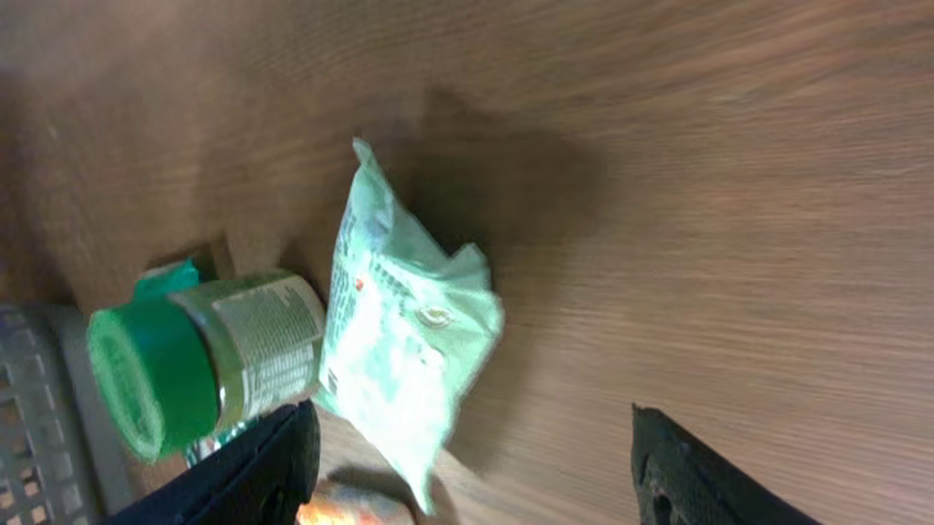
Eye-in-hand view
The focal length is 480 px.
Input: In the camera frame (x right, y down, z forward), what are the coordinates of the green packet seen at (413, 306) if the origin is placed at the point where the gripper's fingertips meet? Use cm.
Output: (-1.5, -2.0, 5.6)
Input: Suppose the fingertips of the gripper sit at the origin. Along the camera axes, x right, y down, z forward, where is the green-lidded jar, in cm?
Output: (-10.3, 0.2, 9.4)
